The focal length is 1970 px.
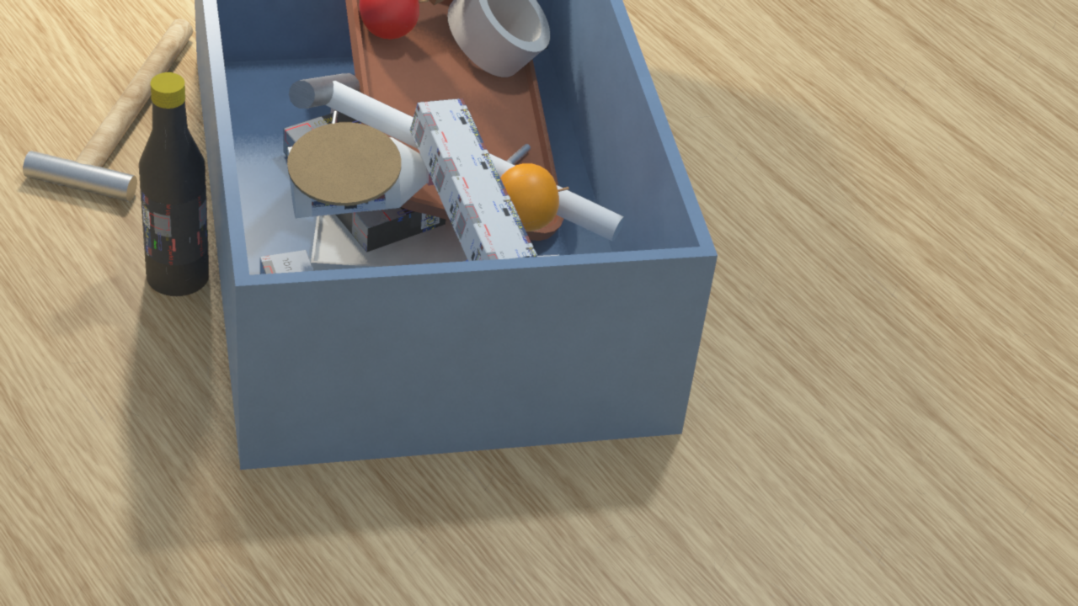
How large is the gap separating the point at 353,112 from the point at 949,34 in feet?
2.600

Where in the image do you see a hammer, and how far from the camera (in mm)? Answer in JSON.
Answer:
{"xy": [111, 130], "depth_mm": 2005}

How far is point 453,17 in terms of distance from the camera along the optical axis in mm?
2050

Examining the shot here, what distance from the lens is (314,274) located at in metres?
1.588

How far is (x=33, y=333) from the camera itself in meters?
1.820

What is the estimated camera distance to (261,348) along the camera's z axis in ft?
5.329

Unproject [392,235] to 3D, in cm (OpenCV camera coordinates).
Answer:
(-14.4, -6.7, 193.6)

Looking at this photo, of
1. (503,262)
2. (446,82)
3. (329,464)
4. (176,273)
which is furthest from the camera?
(446,82)

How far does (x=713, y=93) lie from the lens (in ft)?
7.151

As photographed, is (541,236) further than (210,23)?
Yes

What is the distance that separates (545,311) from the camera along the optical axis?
1656 millimetres

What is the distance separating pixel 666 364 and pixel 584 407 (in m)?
0.083

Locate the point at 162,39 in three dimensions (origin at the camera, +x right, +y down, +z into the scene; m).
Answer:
(-0.405, -0.283, 2.122)

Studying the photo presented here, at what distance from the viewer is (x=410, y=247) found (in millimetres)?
1943

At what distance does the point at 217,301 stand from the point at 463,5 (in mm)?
418

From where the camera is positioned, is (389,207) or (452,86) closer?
(389,207)

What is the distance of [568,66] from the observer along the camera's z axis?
2111 millimetres

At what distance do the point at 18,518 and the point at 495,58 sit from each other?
0.700 metres

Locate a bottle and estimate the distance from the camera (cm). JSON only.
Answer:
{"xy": [173, 195], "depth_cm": 178.6}
